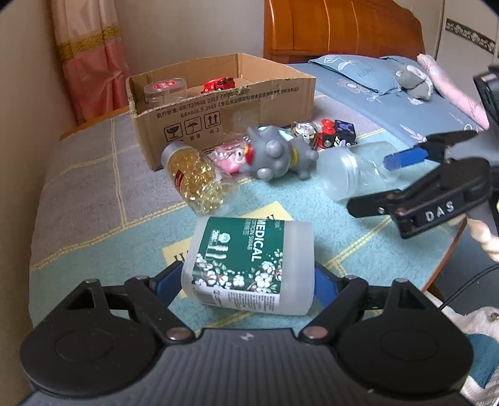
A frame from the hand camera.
Before I do anything, I need to know how wide the green MEDICAL label near x=249, y=265 is.
78 millimetres, roughly.
The cardboard box near x=225, y=109 or the red-lidded jar near x=164, y=89, farther from camera?
the red-lidded jar
Determine the distance from the green MEDICAL label near x=249, y=265 to the cardboard box near x=225, y=109.
About 196 millimetres, straight-line.
Based on this photo, what's the distance between the pink toy near x=232, y=158 and the red-lidded jar near x=164, y=89?
It comes to 197 millimetres.
